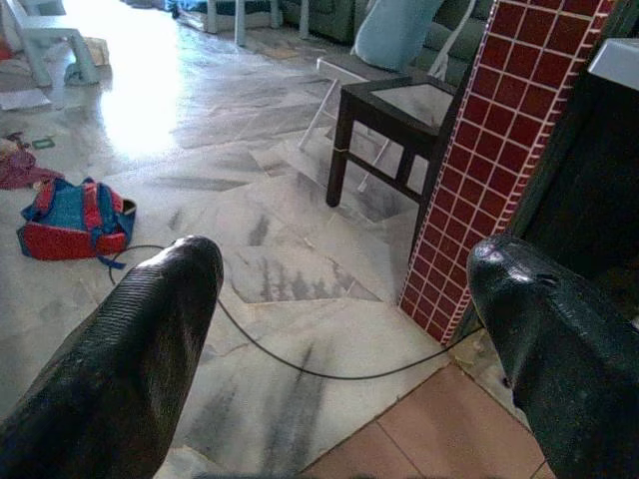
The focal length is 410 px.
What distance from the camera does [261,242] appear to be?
1.178m

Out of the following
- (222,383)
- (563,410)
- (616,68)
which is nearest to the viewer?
(563,410)

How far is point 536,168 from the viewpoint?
677mm

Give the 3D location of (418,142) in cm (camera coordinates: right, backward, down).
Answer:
(23.5, -100.1, -23.5)

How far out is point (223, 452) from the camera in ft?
2.455

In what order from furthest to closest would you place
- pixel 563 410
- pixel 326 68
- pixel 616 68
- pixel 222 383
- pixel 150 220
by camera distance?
pixel 326 68 → pixel 150 220 → pixel 222 383 → pixel 616 68 → pixel 563 410

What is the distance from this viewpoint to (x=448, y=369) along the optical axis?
3.034ft

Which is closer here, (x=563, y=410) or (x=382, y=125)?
(x=563, y=410)

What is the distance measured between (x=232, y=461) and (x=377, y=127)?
0.843 metres

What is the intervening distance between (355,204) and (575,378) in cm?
133.0

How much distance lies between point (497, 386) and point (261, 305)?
575mm

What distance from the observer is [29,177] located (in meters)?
1.269

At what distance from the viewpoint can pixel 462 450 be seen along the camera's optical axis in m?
0.799

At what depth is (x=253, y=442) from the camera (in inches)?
30.27

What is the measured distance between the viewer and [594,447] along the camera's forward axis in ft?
0.201

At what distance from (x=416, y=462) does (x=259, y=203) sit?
867 millimetres

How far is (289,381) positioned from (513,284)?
84.5cm

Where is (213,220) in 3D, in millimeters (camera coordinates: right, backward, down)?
(-332, -1235, -55)

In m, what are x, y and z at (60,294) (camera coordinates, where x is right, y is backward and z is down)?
(-0.617, -0.954, 0.134)

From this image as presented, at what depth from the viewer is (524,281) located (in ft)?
0.257

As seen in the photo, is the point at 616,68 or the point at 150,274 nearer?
the point at 150,274

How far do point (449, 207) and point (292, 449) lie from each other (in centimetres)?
55.9

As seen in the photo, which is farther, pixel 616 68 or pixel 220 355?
pixel 220 355
